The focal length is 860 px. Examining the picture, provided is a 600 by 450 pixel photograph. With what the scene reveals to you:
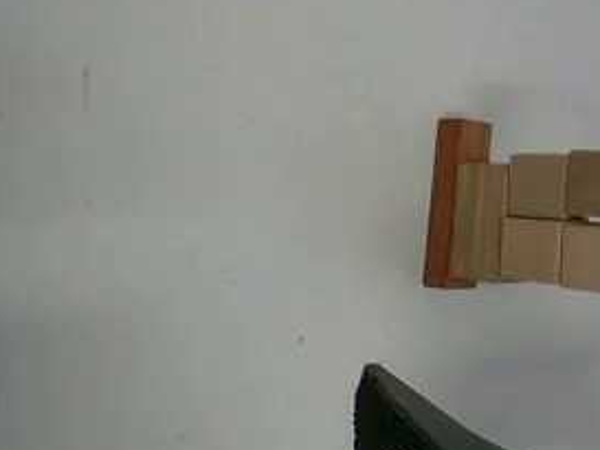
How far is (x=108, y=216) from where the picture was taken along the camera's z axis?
32.4 centimetres

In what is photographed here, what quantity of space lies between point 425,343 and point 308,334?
92 mm

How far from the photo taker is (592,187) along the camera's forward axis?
40.6 cm

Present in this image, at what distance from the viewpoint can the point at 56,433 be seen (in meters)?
0.314

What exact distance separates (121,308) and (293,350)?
0.329ft

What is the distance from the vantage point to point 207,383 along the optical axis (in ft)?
1.202

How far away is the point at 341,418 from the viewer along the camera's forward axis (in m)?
0.430

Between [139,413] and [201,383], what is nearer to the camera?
[139,413]

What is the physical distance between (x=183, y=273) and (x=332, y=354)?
0.342 ft

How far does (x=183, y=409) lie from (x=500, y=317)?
238 millimetres

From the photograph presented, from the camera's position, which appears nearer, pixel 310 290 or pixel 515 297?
pixel 310 290

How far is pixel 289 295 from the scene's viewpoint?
398 millimetres

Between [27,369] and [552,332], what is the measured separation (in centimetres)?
37.5

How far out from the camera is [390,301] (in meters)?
0.450

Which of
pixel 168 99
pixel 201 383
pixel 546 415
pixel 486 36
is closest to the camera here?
pixel 168 99

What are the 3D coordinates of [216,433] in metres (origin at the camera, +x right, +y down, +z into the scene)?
(-0.037, 0.092, 0.372)

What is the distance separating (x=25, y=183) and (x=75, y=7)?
0.067m

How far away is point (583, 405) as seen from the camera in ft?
2.005

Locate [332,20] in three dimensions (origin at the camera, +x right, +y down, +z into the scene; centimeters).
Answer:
(1.4, -9.3, 40.4)

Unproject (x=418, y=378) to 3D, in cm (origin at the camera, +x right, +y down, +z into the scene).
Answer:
(6.3, 8.4, 47.4)

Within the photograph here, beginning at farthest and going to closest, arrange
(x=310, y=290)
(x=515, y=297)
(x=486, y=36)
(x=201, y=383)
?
1. (x=515, y=297)
2. (x=486, y=36)
3. (x=310, y=290)
4. (x=201, y=383)

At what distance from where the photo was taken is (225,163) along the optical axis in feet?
1.196

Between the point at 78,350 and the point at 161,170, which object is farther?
the point at 161,170
